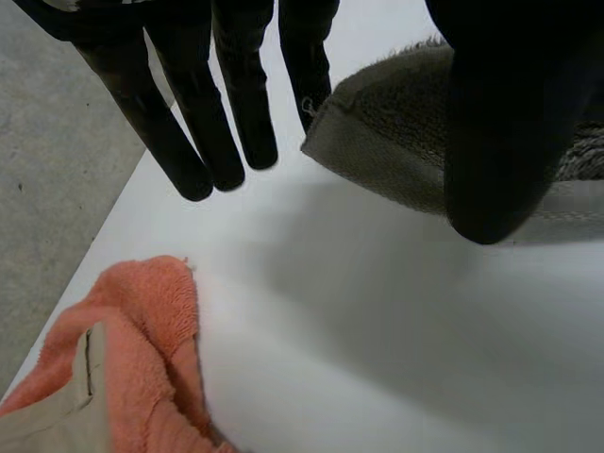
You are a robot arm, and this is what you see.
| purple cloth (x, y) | purple cloth not visible |
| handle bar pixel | no handle bar visible |
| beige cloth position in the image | (46, 419) |
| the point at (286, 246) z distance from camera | 20.7cm |
